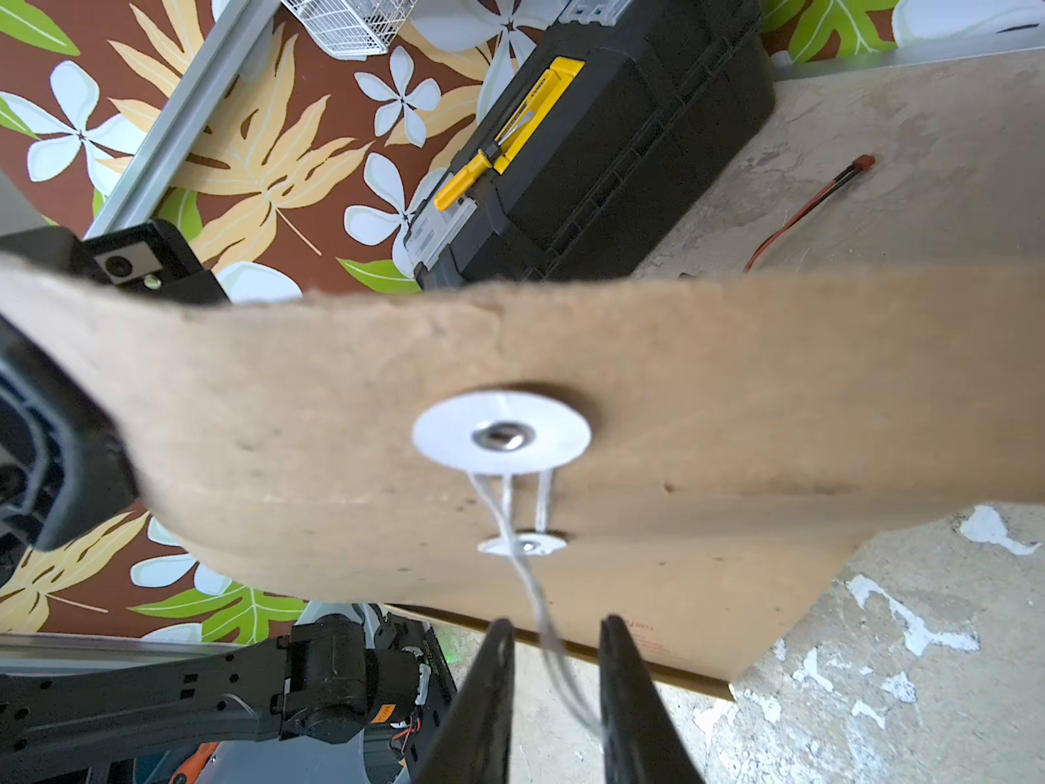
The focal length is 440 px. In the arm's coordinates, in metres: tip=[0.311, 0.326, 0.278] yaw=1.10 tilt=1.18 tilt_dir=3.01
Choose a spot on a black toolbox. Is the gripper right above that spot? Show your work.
Black toolbox: pixel (606, 136)
Going straight down, the gripper lands at: (830, 690)
Gap right in the picture ~ -0.033 m
Gap up in the picture ~ 0.405 m
Picture right, in the arm's axes = (cos(yaw), sin(yaw)) = (cos(1.10), sin(1.10)) = (0.454, 0.891)
Picture up, in the arm's axes = (-sin(yaw), cos(yaw)) = (-0.891, 0.454)
Move = gap right * picture right + gap up * picture up = -0.033 * (0.454, 0.891) + 0.405 * (-0.891, 0.454) = (-0.376, 0.154) m
Target = tip + move = (0.311, 0.326) + (-0.376, 0.154) = (-0.065, 0.480) m
Distance to move = sqrt((-0.376)**2 + 0.154**2) = 0.406 m
Lined up (within 0.02 m)? 0.406 >= 0.02, so no
